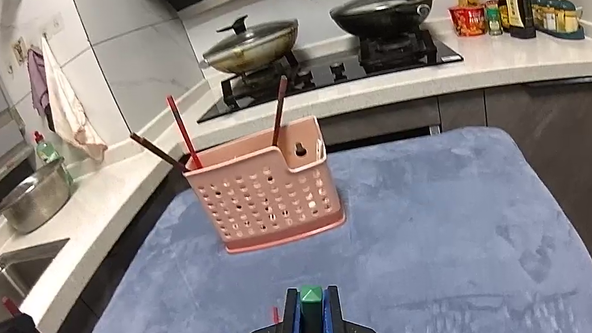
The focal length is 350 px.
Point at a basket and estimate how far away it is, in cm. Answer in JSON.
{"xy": [261, 194], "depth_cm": 46.1}
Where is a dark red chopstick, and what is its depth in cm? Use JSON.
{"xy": [189, 143], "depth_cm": 47.8}
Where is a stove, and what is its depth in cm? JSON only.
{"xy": [410, 50], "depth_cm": 91.9}
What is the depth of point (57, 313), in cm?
45.8
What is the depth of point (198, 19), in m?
1.220
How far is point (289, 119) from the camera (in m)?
0.829
